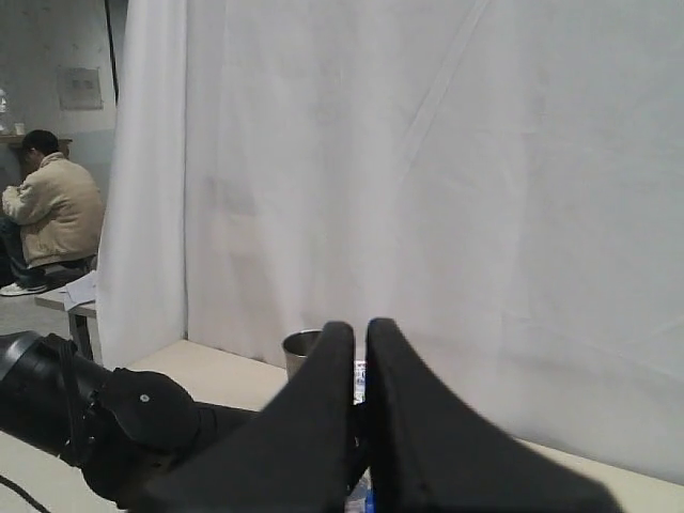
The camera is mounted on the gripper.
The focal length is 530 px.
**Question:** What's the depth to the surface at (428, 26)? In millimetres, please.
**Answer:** Around 726 mm.

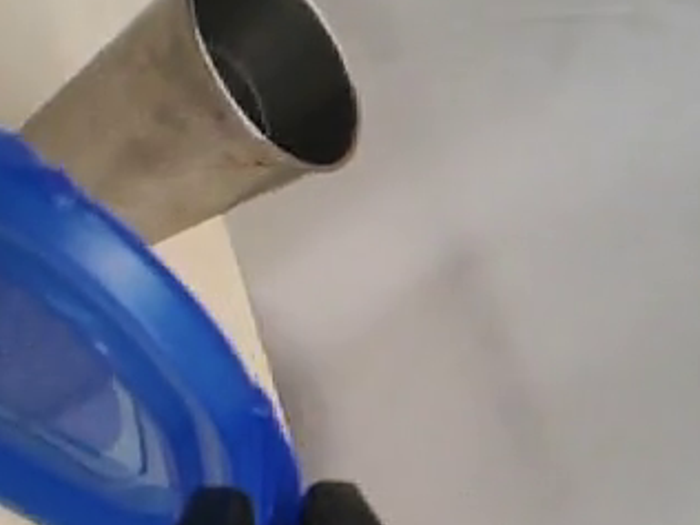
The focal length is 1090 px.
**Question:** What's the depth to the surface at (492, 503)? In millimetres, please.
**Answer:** Around 505 mm.

